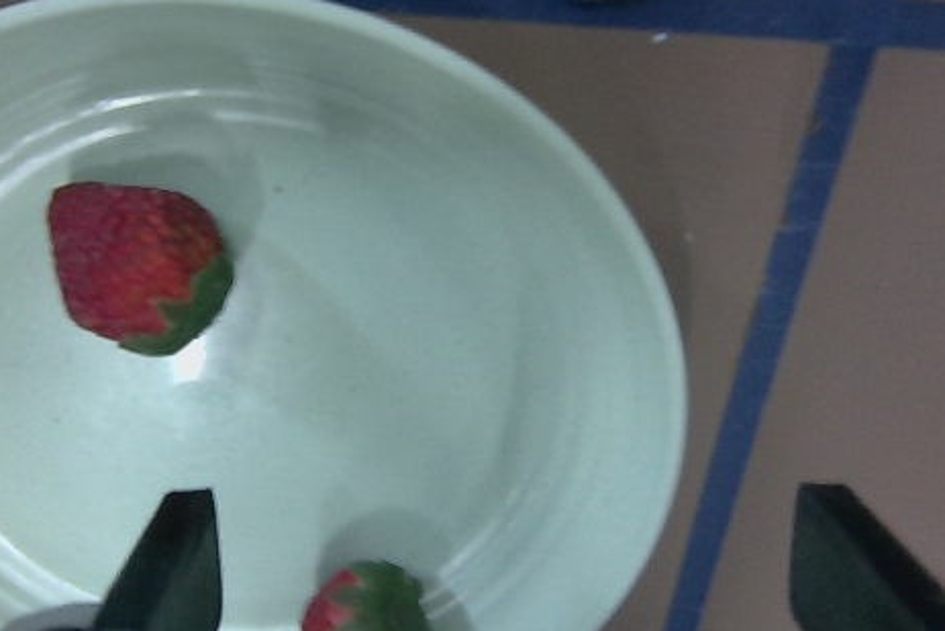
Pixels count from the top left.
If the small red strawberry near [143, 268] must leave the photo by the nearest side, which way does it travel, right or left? left
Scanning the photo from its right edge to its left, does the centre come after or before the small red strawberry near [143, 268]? before
